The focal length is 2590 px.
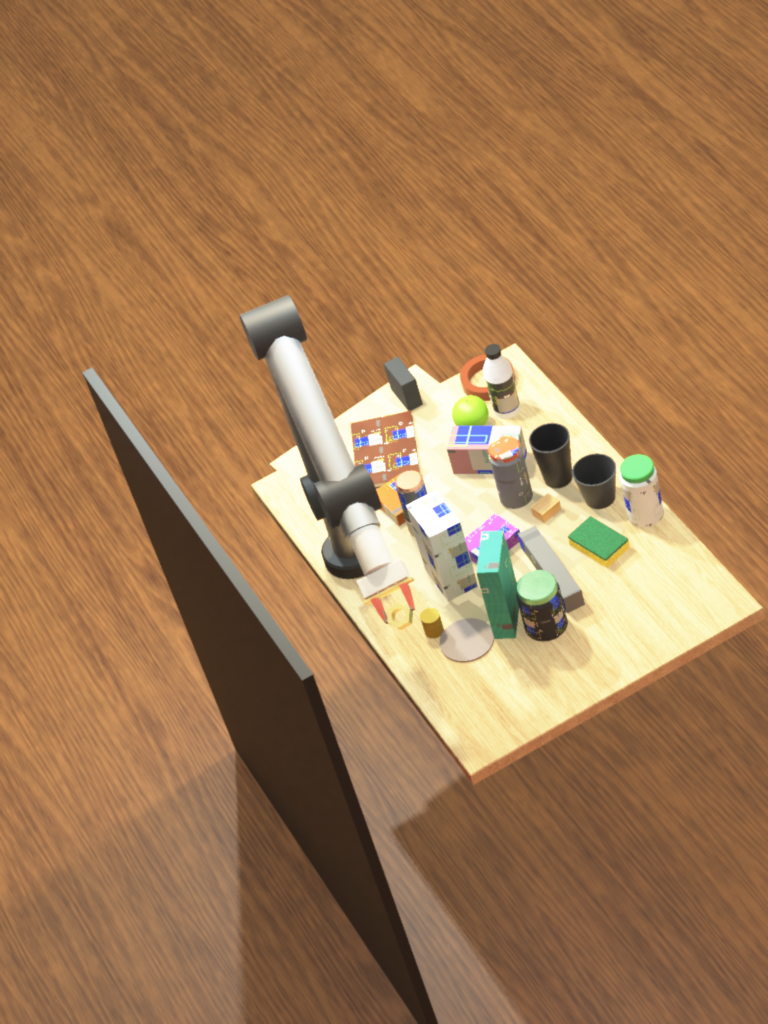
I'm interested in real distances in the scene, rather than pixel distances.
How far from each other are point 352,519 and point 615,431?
1.547 meters

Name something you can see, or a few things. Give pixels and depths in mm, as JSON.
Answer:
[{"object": "nut", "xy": [405, 622], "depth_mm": 4367}, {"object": "cylinder", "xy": [431, 623], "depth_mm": 4592}]

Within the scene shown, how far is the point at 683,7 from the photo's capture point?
6835mm

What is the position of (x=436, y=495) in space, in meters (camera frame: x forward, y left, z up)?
(4.613, -0.094, 0.029)

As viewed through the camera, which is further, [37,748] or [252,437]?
[252,437]

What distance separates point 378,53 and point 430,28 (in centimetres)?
16.1

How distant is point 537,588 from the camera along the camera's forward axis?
14.755 ft

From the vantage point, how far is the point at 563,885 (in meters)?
5.029

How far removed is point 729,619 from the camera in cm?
451.1

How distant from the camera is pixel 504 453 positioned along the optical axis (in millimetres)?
4700

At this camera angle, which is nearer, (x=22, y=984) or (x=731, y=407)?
(x=22, y=984)

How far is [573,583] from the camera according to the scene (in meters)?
4.586

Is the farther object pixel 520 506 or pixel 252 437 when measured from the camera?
pixel 252 437

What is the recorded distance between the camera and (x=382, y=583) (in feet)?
14.397

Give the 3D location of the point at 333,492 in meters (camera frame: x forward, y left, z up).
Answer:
(4.413, 0.086, 0.033)

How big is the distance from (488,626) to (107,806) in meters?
1.173

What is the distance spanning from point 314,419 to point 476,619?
0.490m

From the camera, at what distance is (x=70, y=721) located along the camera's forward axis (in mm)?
5580
